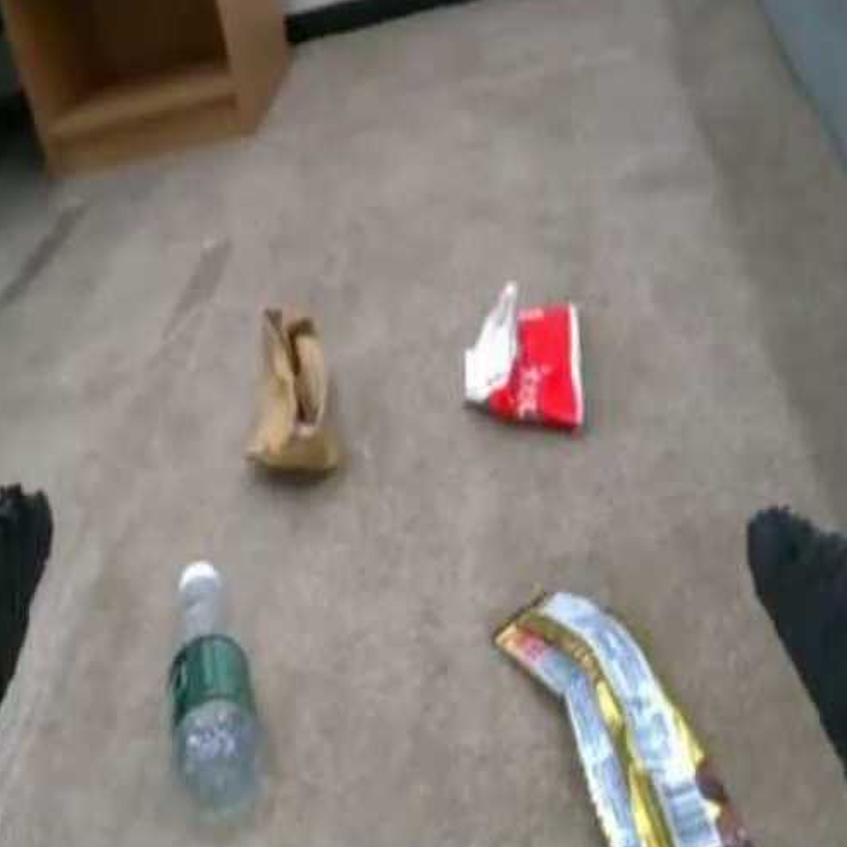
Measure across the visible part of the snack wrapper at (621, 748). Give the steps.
Actual span ≈ 6.9 cm
Endpoints: (581, 768), (684, 717)
Span in the image = √((684 - 581)² + (768 - 717)²) = 115 px
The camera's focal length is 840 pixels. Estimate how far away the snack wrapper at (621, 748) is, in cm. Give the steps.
Distance = focal length · actual span / span in the image = 840 · 6.9 / 115 = 50.4 cm
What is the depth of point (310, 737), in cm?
58.3
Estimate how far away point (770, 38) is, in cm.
115.6
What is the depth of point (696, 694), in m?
0.529
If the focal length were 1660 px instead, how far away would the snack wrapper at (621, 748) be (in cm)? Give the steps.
Distance = focal length · actual span / span in the image = 1660 · 6.9 / 115 = 99.6 cm
